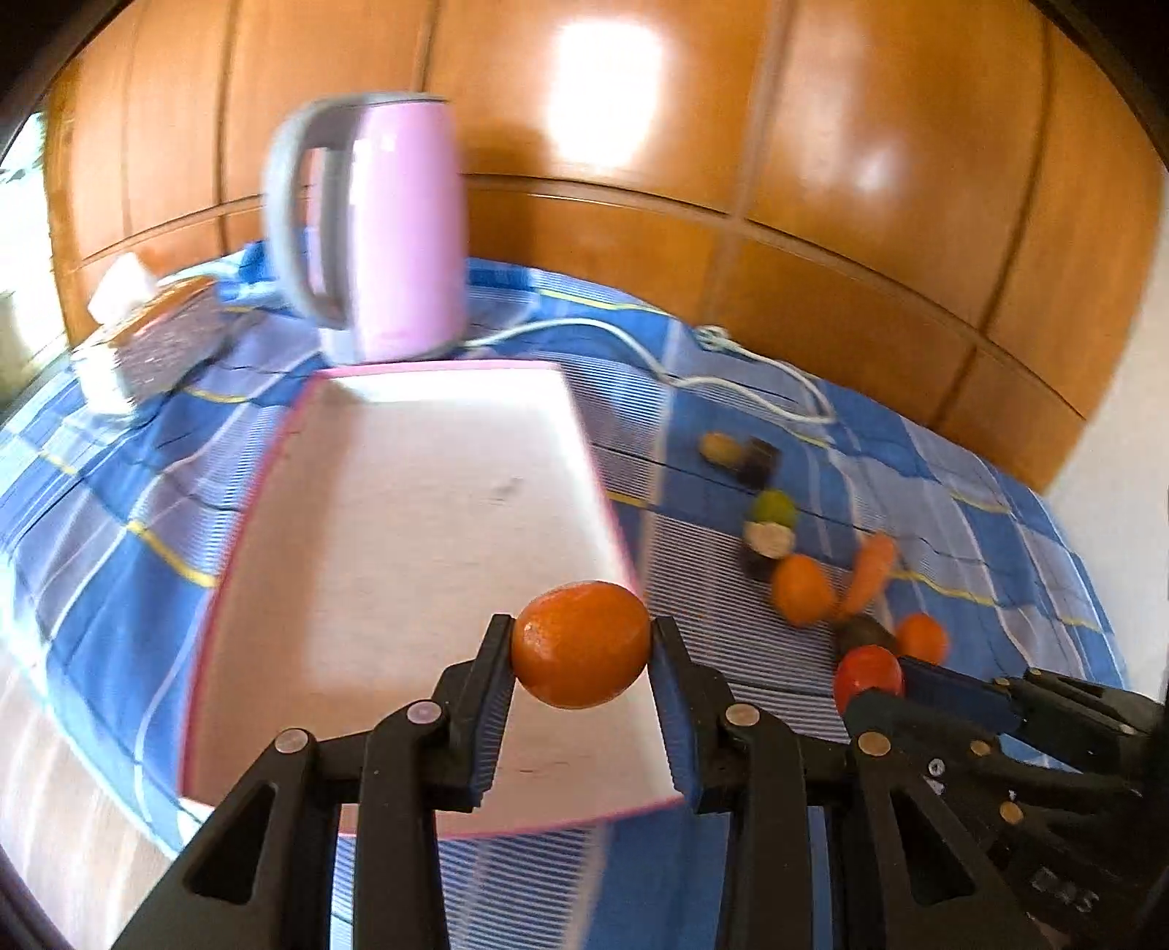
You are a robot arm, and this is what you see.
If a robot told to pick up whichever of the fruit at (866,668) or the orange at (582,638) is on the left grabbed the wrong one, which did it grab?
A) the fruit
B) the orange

A

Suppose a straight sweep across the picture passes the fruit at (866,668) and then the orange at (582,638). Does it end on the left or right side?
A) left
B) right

A

